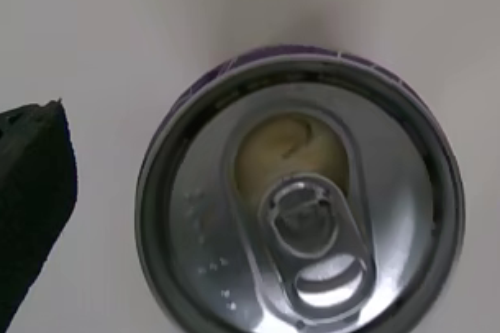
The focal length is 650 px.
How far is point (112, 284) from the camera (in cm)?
25.2
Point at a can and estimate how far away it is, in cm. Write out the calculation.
Pixel: (300, 217)
Endpoints: (181, 328), (416, 93)
Apparent size = √((416 − 181)² + (328 − 93)²) = 332 px
True size ≈ 5.5 cm
Distance = focal length × true size ÷ apparent size = 650 × 5.5 ÷ 332 = 10.8 cm
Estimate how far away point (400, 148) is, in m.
0.11
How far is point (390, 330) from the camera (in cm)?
10.9
